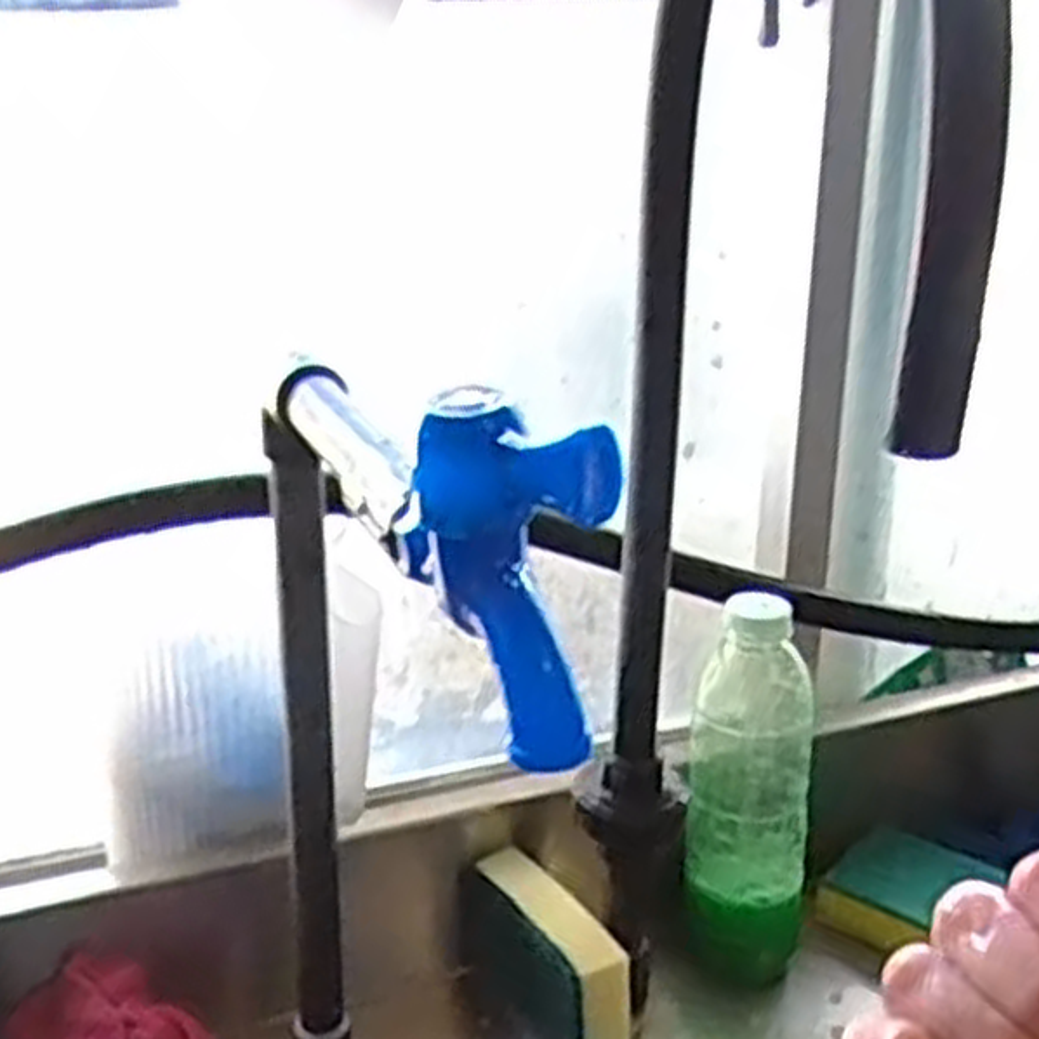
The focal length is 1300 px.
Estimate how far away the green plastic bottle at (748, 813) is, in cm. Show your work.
Opposite edges: (758, 592), (738, 982)
True size ≈ 20.4 cm
Apparent size = √((758 - 738)² + (982 - 592)²) = 391 px
Distance from the camera = focal length × true size / apparent size = 1300 × 20.4 / 391 = 67.8 cm
